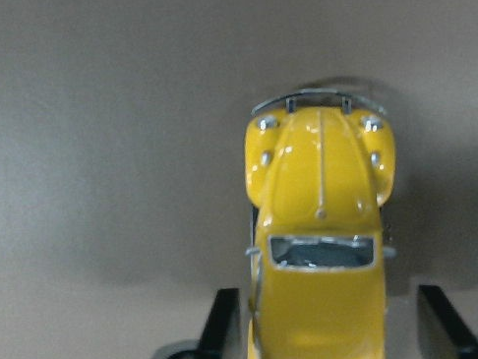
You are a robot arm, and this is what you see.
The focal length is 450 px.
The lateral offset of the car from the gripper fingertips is 0.4 cm left.
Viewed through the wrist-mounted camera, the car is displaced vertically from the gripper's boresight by 5.7 cm up.
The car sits 13.7 cm from the camera.
